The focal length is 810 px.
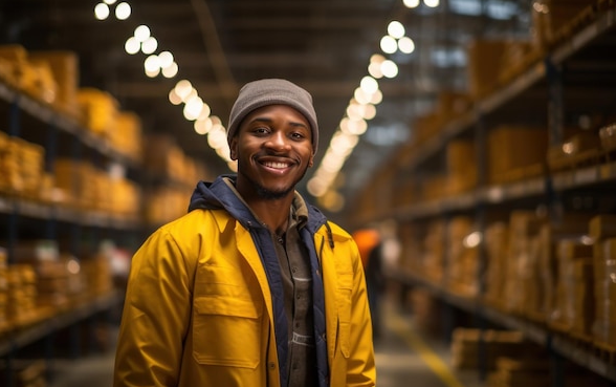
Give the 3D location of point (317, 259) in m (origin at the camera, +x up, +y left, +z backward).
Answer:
(-0.26, -0.04, -3.18)

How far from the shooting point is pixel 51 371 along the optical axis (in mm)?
9624

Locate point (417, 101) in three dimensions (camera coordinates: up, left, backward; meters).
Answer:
(2.68, -3.19, -23.69)

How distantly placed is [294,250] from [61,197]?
6.88 meters

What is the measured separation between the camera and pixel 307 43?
772 inches

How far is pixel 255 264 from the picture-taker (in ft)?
9.67

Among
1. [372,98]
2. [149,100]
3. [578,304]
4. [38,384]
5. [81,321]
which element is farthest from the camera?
[149,100]

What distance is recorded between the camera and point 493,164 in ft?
30.1

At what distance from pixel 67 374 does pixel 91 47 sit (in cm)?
762

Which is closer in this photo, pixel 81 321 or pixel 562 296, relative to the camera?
pixel 562 296

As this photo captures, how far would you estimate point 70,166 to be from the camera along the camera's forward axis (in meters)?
10.3

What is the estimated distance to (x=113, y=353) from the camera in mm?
11735

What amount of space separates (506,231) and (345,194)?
181 feet

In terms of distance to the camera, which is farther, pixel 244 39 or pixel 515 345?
pixel 244 39

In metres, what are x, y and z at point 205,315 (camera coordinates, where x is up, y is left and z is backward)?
(-0.43, 0.36, -2.89)

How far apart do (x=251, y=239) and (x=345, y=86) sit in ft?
52.9

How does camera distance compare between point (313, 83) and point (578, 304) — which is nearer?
point (578, 304)

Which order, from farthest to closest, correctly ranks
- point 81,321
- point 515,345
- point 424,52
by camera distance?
point 424,52
point 81,321
point 515,345

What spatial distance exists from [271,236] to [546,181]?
167 inches

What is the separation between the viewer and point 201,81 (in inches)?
826

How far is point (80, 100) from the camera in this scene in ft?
37.0

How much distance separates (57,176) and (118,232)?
290 inches

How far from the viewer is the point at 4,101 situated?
730cm
